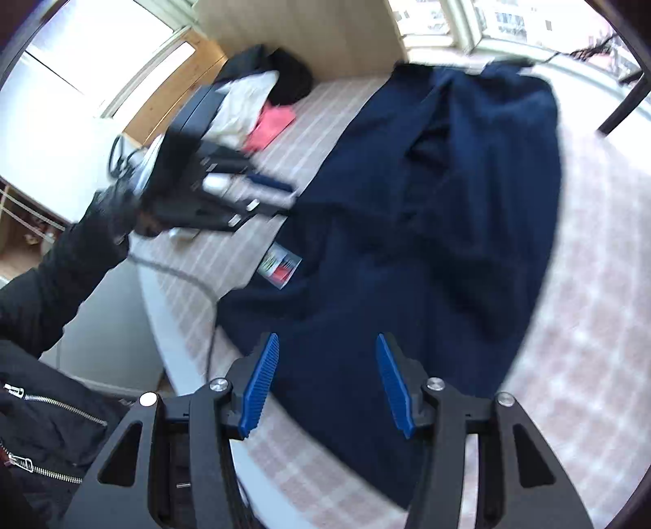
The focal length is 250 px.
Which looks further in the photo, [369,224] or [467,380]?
[369,224]

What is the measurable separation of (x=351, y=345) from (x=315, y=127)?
1.010 ft

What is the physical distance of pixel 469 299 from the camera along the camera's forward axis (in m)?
0.15

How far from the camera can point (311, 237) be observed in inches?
8.97

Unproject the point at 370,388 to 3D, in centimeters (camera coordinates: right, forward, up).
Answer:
(3.1, 16.3, -8.4)

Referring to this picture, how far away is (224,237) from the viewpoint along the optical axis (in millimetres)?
331

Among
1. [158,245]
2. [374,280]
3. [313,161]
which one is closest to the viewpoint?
[374,280]

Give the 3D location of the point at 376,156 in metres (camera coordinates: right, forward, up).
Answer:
(0.051, 0.234, 0.116)

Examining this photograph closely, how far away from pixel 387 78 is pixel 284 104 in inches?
8.30

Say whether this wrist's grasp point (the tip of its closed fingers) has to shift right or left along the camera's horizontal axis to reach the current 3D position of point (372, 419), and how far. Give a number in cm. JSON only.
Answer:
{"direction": "right", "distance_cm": 3.1}

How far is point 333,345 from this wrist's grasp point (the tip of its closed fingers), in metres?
0.06

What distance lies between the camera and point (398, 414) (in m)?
0.07

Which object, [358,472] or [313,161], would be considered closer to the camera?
[358,472]

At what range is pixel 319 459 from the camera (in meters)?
0.16

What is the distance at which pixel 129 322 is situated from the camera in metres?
0.73

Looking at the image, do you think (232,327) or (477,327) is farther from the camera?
(232,327)

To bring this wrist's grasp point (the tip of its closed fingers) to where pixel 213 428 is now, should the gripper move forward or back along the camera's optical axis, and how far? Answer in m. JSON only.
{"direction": "back", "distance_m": 0.076}

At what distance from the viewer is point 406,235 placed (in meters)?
0.19

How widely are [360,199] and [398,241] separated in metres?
0.06

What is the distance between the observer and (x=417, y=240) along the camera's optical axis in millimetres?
187

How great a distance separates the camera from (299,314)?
0.21 m

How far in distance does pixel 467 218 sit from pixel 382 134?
13.5cm

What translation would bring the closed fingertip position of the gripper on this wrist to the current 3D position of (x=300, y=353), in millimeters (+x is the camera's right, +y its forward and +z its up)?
(-23, 67, -31)

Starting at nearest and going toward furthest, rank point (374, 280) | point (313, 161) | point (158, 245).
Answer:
1. point (374, 280)
2. point (313, 161)
3. point (158, 245)

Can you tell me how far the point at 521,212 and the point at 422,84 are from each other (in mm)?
215

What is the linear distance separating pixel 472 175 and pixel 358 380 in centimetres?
18.7

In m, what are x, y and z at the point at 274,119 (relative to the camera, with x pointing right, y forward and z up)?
(-0.092, 0.371, 0.261)
